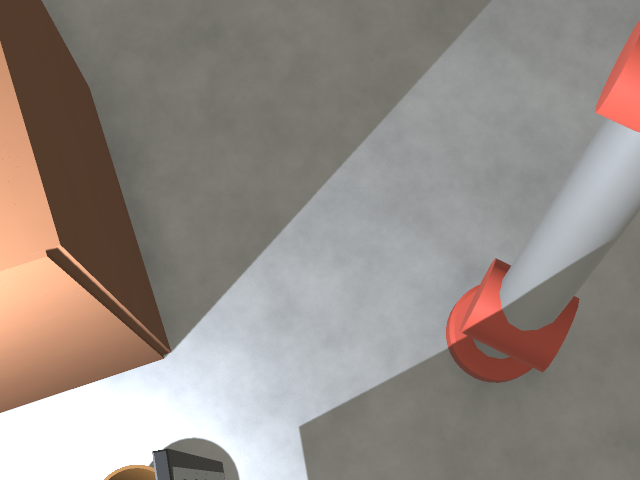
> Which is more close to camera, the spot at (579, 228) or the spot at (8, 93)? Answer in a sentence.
Depth-wise, of the spot at (579, 228) and the spot at (8, 93), the nearer is the spot at (8, 93).
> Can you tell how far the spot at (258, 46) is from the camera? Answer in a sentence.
Seen from the camera, the spot at (258, 46) lies at a depth of 44.5 in.
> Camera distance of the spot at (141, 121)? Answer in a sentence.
The spot at (141, 121) sits 43.8 in from the camera.
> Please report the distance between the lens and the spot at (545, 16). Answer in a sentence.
The spot at (545, 16) lies at roughly 44.9 in from the camera.
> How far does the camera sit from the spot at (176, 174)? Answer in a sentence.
Judging by eye, the spot at (176, 174) is 43.3 in from the camera.
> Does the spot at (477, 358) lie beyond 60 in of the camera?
no
